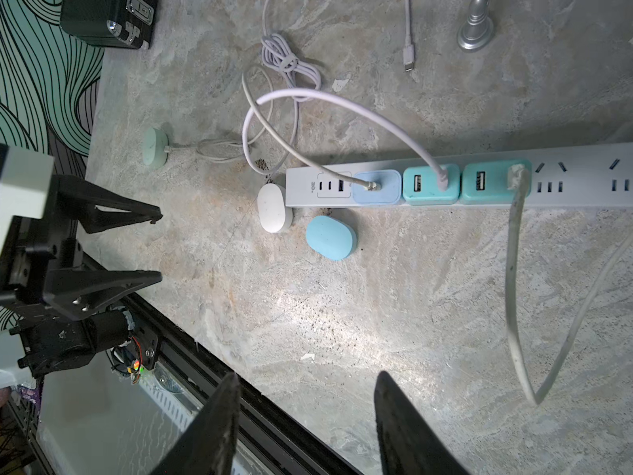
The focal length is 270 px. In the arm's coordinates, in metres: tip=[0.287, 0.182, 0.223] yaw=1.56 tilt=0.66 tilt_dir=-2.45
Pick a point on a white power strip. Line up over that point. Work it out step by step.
White power strip: pixel (617, 175)
Spot straight below the gripper: (393, 290)
Error right in the image ≈ 0.162 m
Error up in the image ≈ 0.096 m
Image right, in the arm's axes = (cos(yaw), sin(yaw)) = (cos(1.56), sin(1.56)) = (0.011, 1.000)
Image up, in the arm's axes = (-sin(yaw), cos(yaw)) = (-1.000, 0.011)
Move = error right · image right + error up · image up = 0.162 · (0.011, 1.000) + 0.096 · (-1.000, 0.011) = (-0.094, 0.163) m
Target = tip + move = (0.287, 0.182) + (-0.094, 0.163) = (0.193, 0.345) m
Distance to move = √((-0.094)² + 0.163²) = 0.188 m
Lined up already (within 0.02 m)? 0.188 ≥ 0.02, so no
